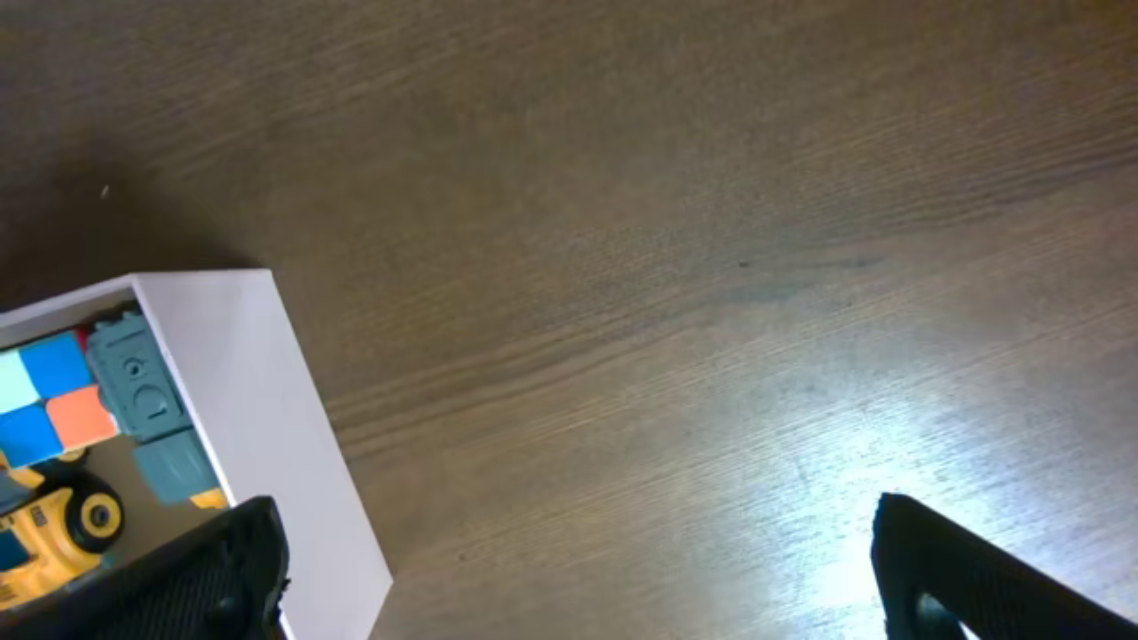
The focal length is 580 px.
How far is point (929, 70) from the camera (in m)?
0.310
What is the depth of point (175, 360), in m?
0.202
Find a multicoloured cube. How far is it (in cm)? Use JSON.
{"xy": [57, 418], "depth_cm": 25.2}
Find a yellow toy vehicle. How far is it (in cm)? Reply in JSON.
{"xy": [61, 527], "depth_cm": 27.1}
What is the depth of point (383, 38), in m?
0.293
